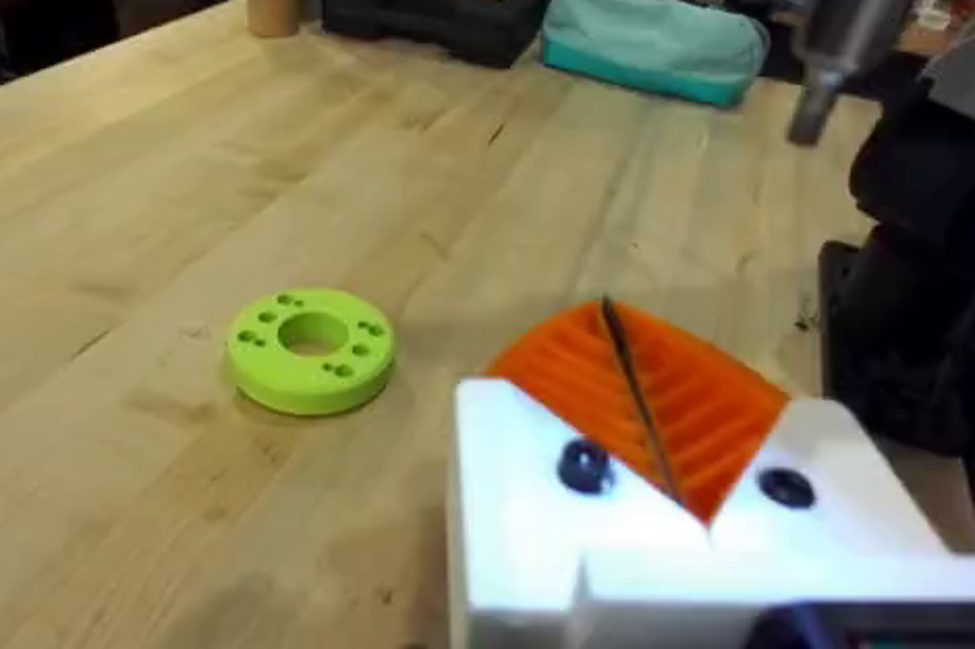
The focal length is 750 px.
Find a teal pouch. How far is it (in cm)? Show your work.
Pixel: (656, 38)
Edges: (544, 18), (763, 69)
Size in the image = √((763 − 544)² + (69 − 18)²) = 225 px
Real size ≈ 25.9 cm
Depth = focal length × real size ÷ size in the image = 750 × 25.9 ÷ 225 = 86.3 cm
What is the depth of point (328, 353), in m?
0.455
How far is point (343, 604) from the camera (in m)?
0.334
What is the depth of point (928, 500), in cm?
41.0
